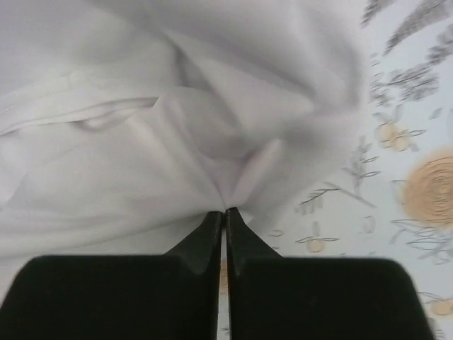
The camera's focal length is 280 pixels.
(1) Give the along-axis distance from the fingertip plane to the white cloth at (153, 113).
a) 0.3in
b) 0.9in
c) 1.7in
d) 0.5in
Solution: c
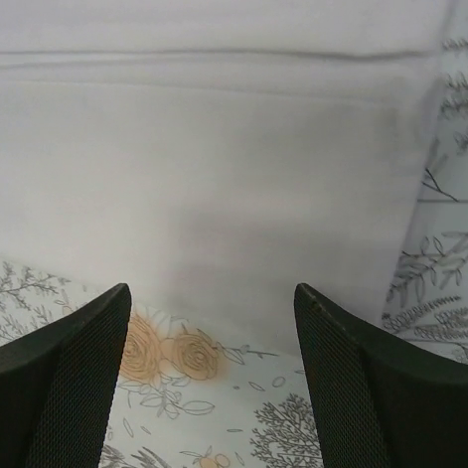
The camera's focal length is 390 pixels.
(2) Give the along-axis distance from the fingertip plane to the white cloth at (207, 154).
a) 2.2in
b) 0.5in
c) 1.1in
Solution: a
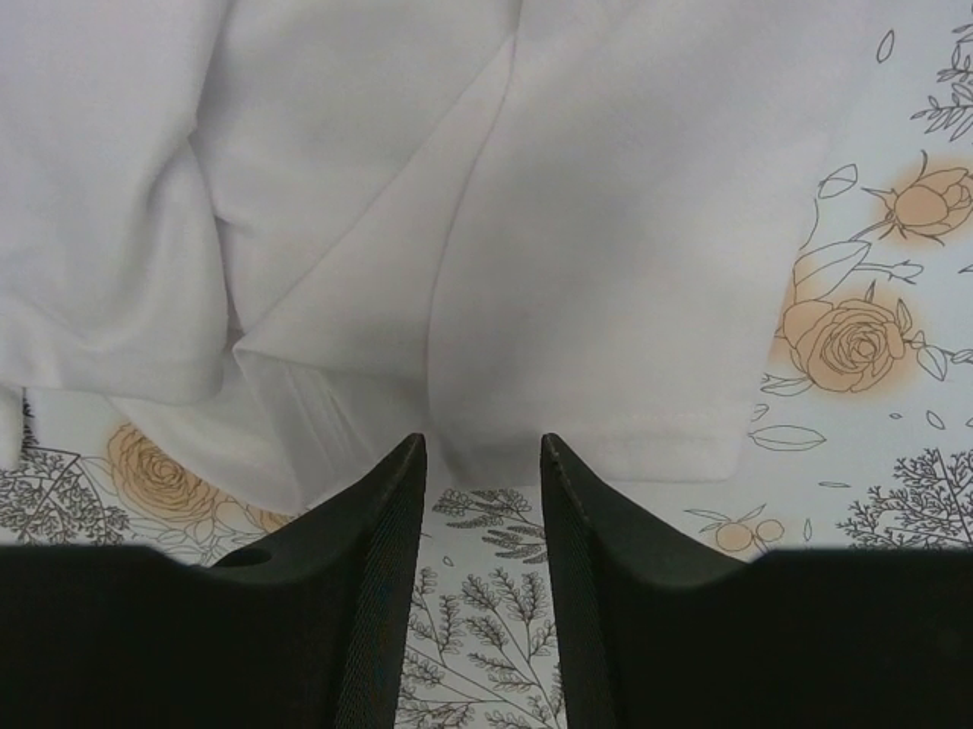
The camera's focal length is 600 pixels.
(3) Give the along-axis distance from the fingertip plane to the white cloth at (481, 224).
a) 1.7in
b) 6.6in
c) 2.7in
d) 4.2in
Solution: a
